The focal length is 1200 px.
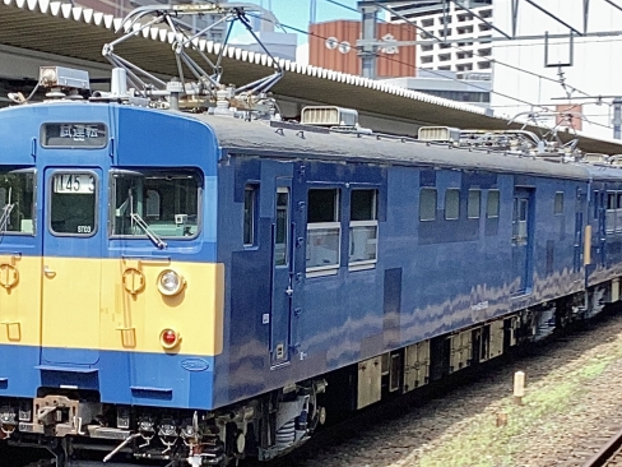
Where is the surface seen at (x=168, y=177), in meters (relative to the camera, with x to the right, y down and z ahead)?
(-0.97, -0.38, 8.21)

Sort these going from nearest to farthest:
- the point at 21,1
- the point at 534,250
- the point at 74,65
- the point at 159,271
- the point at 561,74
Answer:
the point at 159,271 → the point at 21,1 → the point at 74,65 → the point at 534,250 → the point at 561,74

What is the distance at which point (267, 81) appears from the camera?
405 inches

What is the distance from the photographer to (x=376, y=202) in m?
10.5

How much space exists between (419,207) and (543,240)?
494cm

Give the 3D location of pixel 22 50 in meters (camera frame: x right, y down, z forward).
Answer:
(-2.90, -1.84, 12.04)

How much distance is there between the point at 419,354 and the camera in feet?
40.9

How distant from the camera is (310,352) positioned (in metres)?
9.40

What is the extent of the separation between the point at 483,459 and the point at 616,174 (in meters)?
11.1

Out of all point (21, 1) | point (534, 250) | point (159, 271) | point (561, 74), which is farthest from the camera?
point (561, 74)

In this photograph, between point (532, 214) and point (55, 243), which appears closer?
point (55, 243)

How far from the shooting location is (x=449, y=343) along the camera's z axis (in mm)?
13394

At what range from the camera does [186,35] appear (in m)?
12.4

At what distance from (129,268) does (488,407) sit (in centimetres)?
620

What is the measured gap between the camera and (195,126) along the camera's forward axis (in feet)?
26.5

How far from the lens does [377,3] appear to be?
19.0m

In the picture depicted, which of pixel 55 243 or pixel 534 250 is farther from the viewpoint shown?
pixel 534 250

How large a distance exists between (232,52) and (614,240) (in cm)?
975

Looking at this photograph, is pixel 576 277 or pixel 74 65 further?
pixel 576 277

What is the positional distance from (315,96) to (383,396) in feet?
22.2

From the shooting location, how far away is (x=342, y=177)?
9842 millimetres

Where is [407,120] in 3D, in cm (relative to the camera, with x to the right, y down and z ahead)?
(191, -224, 2380)

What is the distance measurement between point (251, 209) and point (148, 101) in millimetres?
1256
